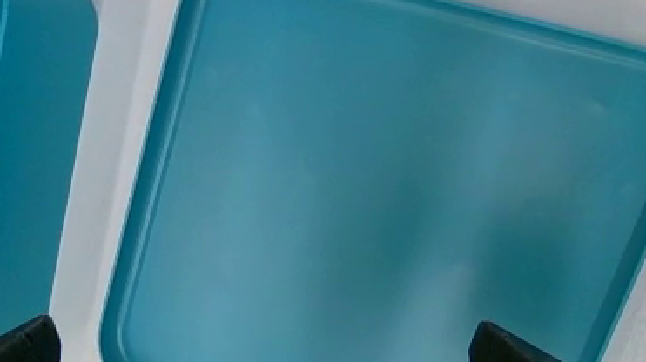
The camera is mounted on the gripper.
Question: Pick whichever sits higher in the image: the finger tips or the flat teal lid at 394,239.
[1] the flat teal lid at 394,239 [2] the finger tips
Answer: [1] the flat teal lid at 394,239

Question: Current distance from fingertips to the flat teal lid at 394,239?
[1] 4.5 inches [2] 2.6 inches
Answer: [1] 4.5 inches

